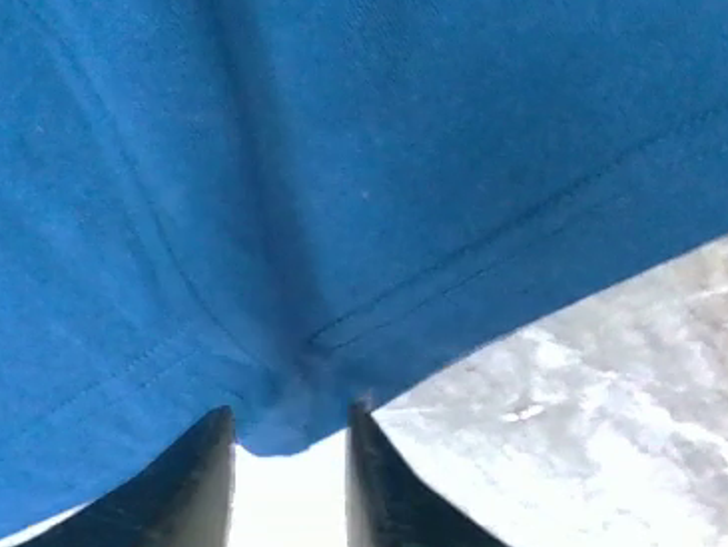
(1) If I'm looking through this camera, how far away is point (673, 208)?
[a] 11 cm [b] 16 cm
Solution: b
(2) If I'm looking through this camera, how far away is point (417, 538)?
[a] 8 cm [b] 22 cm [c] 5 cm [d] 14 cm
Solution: a
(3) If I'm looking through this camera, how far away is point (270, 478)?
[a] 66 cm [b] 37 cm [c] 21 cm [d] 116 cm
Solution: c
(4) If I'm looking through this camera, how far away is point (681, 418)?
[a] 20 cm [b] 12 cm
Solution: a
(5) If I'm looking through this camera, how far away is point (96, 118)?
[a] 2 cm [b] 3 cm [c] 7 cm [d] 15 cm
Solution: d
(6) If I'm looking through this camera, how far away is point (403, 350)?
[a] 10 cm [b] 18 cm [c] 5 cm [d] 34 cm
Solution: b
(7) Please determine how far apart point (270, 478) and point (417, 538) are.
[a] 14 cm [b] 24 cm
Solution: a
